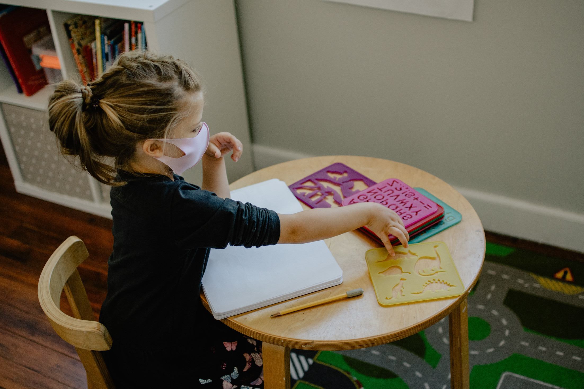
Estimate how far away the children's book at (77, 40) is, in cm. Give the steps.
Endpoints: (83, 15), (83, 82)
Physical span ≈ 23.3 cm
Apparent span = 82 − 15 = 67 px
Focal length ≈ 500 px
Distance from the camera = focal length × physical span ÷ apparent span = 500 × 23.3 ÷ 67 = 173.9 cm
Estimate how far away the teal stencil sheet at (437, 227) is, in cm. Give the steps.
Endpoints: (416, 187), (416, 243)
Physical span ≈ 11.9 cm
Apparent span = 243 − 187 = 56 px
Distance from the camera = focal length × physical span ÷ apparent span = 500 × 11.9 ÷ 56 = 106.2 cm
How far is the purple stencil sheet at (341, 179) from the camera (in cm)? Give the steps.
Endpoints: (288, 186), (376, 183)
Physical span ≈ 20.9 cm
Apparent span = √((376 − 288)² + (186 − 183)²) = 88 px
Distance from the camera = focal length × physical span ÷ apparent span = 500 × 20.9 ÷ 88 = 118.8 cm
